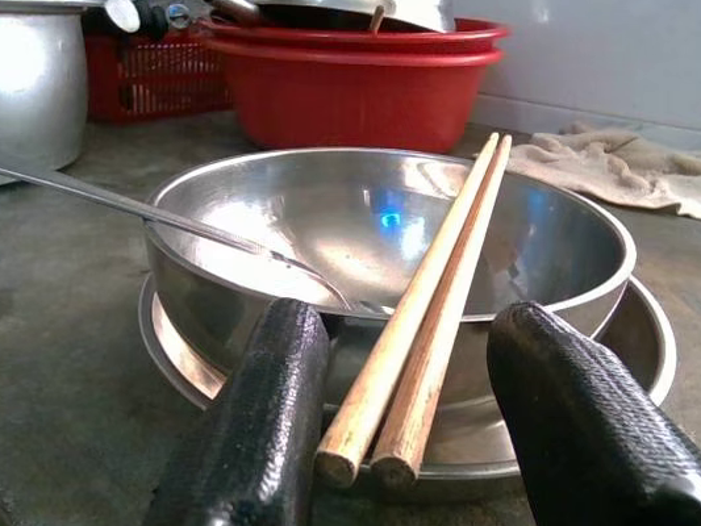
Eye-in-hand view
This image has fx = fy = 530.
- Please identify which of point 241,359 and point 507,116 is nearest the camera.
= point 241,359
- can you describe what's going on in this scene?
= a gripper with two dark fingers is reaching toward a shiny metal bowl sitting on a plate, with wooden chopsticks and a metal utensil resting on it. behind it on the grey surface are red plastic tubs, a metal pot and a crumpled cloth.
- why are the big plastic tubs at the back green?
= they're actually red.
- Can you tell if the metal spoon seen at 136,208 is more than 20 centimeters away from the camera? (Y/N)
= N
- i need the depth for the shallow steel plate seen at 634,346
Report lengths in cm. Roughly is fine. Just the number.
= 18
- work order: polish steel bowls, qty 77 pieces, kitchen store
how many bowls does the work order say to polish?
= 77 pieces
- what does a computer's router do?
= passes data between networks
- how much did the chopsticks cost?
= i can't tell their price from a photo.
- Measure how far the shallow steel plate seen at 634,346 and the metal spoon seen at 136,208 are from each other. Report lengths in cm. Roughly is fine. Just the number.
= 17
